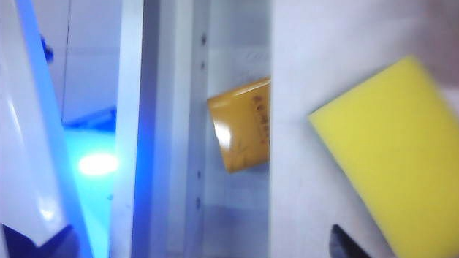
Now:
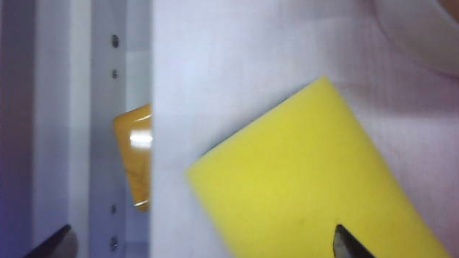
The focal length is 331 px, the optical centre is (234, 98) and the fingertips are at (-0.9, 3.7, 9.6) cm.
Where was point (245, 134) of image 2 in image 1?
[354, 91]
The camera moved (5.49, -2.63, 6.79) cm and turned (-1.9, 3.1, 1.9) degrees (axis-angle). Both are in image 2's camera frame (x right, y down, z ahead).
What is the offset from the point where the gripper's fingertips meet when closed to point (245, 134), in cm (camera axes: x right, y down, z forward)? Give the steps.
In image 1: (354, 91)
Lens distortion: small
Corrected for the turn = (354, 91) rotated by (1.9, -3.1, -1.9) degrees = (334, 77)
Disparity in x = 334 - 245 = 89 px
Pixels from centre = 334 - 234 = 100 px
Depth = (focal length * move right - pixels from centre * move ahead) / disparity = (331 * 5.49 - 100 * 6.79) / 89 = (1817.19 - 679) / 89 = 1138.19 / 89 = 12.8 cm
Right of the camera = (x - centre x) * depth / focal length = (245 - 234) * 12.8 / 331 = 0.4 cm
Down from the camera = (y - centre y) * depth / focal length = (134 - 98) * 12.8 / 331 = 1.4 cm
From the fingertips = (right, down, depth) - fingertips = (0.4, 1.4, 12.8) - (-0.9, 3.7, 9.6) = (1.3, -2.3, 3.2) cm
Between the fingers? no
